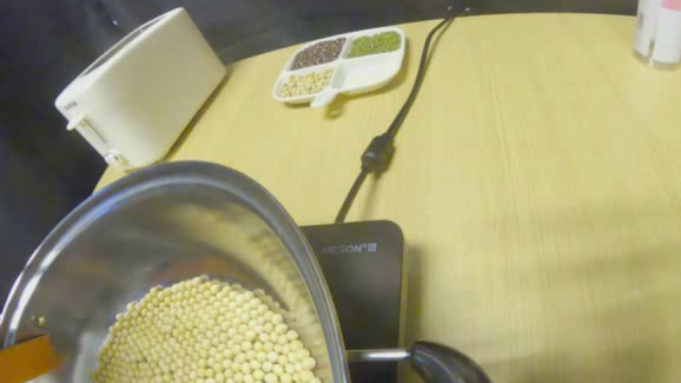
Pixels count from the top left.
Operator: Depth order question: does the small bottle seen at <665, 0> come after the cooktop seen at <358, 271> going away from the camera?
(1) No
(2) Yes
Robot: 2
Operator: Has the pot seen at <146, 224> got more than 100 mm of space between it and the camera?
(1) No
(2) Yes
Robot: 2
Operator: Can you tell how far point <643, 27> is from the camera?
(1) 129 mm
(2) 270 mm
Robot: 2
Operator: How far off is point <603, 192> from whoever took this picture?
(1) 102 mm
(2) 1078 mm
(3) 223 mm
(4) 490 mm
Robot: 3
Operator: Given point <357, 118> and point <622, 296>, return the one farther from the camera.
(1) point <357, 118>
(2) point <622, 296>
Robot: 1
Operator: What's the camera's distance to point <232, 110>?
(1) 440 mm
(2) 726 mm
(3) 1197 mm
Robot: 1
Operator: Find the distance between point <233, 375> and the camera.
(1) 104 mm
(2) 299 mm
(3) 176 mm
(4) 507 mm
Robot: 3
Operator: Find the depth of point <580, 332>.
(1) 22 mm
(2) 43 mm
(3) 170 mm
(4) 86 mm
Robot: 3
